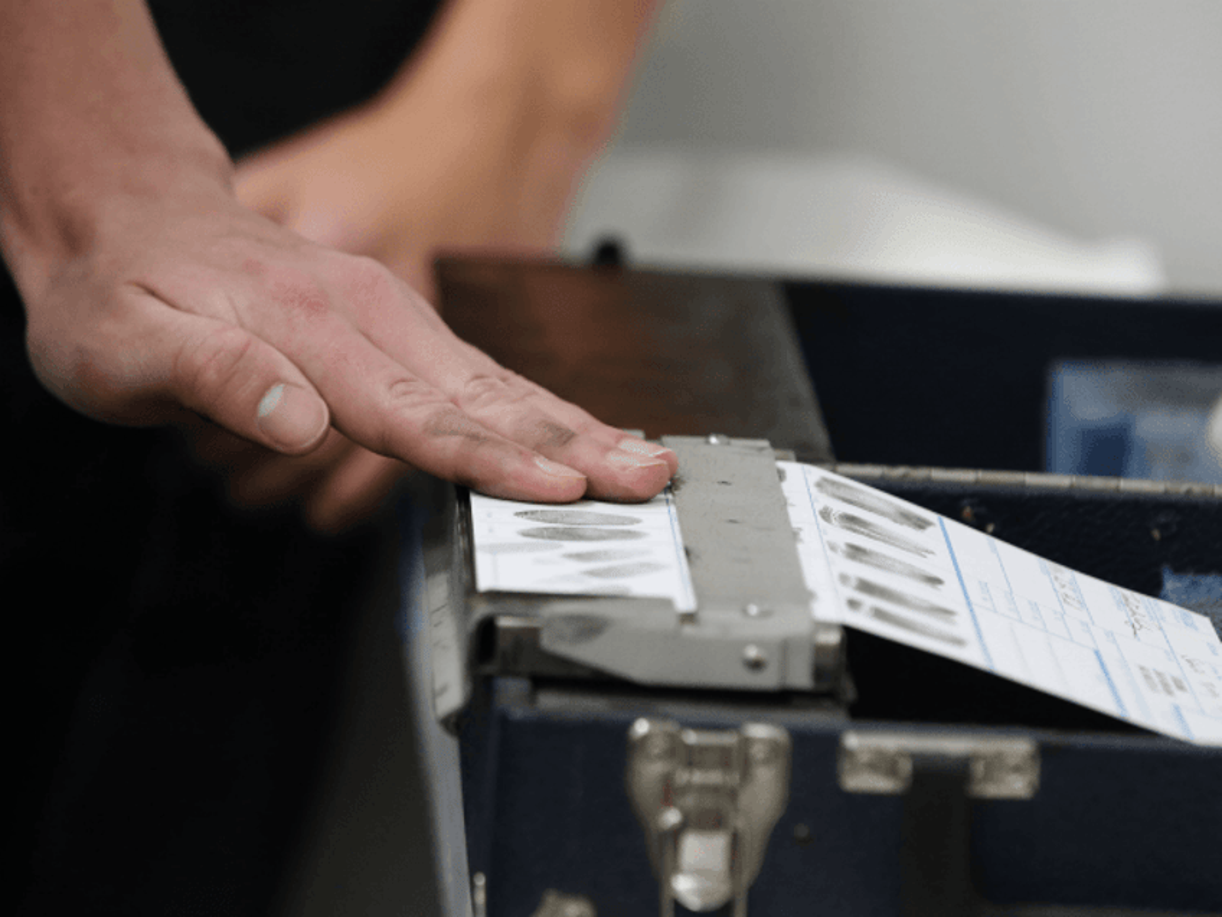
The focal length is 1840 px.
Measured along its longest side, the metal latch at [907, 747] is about 1.8 inches.
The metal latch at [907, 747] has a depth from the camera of 17.0 inches.
